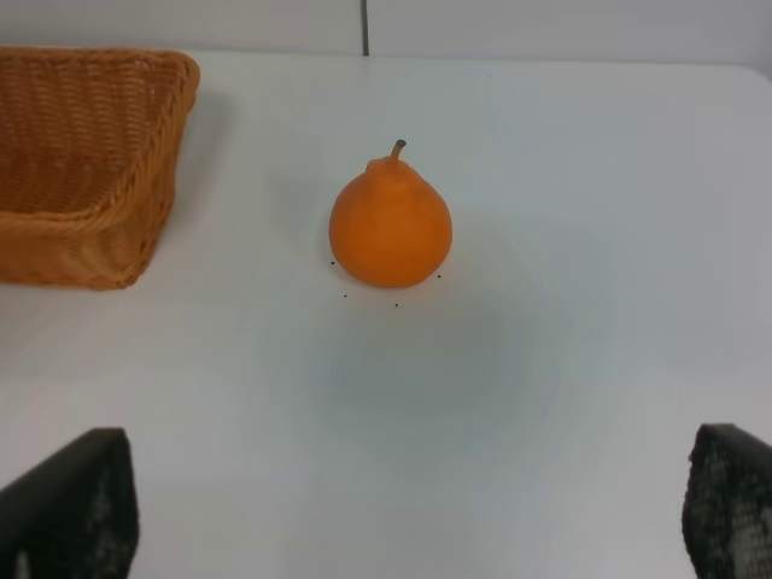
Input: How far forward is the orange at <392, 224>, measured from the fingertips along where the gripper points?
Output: 13.6 inches.
